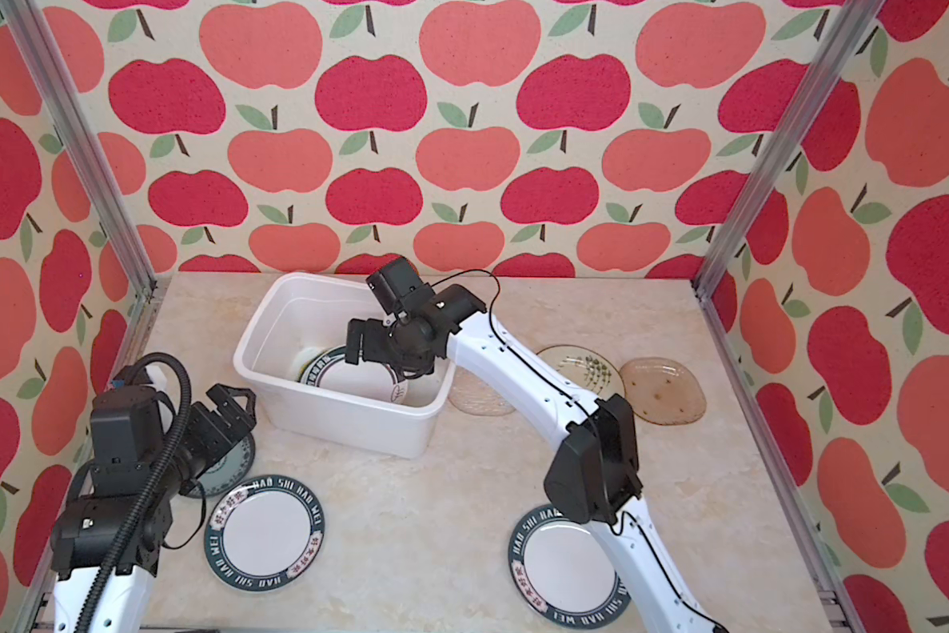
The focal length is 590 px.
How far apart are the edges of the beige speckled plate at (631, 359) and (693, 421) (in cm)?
14.8
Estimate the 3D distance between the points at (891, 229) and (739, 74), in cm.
33.4
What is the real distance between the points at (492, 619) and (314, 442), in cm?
39.0
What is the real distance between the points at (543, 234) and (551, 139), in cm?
21.1
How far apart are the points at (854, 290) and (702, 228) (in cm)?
35.2
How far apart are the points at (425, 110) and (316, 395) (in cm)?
52.3
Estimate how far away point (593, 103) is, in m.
0.988
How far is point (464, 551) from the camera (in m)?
0.877
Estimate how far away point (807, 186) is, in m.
0.966
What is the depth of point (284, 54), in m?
0.919
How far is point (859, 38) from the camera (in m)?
0.853
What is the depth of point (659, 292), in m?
1.225
